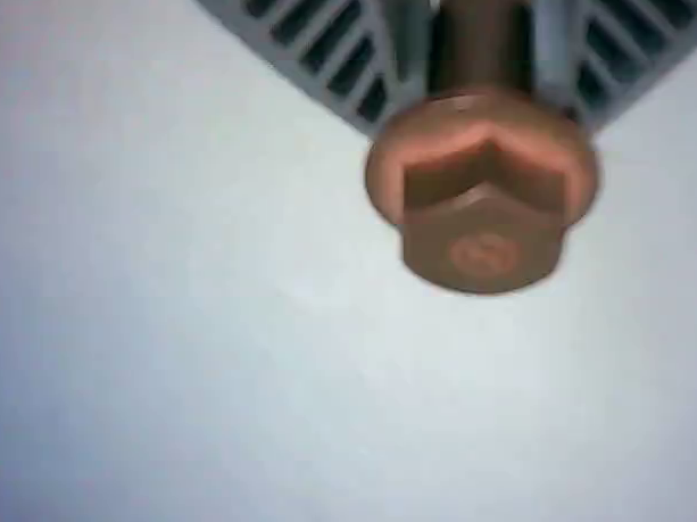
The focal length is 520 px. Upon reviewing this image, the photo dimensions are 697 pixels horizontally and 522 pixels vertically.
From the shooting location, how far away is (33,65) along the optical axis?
16.9 centimetres

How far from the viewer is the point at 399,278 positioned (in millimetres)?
192

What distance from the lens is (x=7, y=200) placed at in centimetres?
19.0

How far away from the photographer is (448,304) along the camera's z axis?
19.4 cm

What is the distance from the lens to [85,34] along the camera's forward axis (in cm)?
16.5

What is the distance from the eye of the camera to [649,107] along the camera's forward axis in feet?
0.531

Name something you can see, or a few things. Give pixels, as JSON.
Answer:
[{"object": "bolt", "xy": [480, 197]}]

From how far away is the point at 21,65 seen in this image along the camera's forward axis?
170 millimetres
